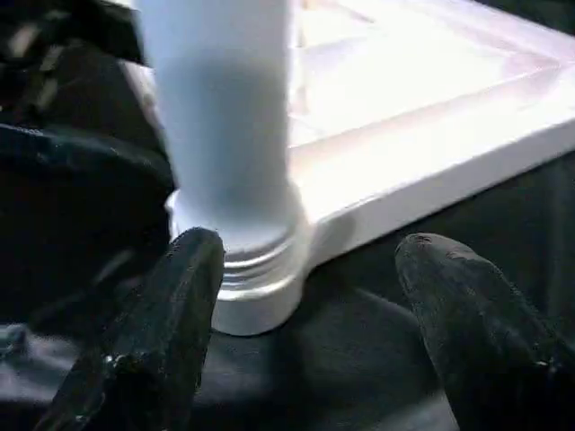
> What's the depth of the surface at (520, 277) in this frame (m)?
0.201 metres.
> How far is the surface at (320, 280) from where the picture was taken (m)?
0.199 metres.
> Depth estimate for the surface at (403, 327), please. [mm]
179 millimetres.
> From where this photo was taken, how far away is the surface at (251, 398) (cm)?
15.7 centimetres.
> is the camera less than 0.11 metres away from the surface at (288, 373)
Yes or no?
No.
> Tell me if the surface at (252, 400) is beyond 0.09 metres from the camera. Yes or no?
Yes.
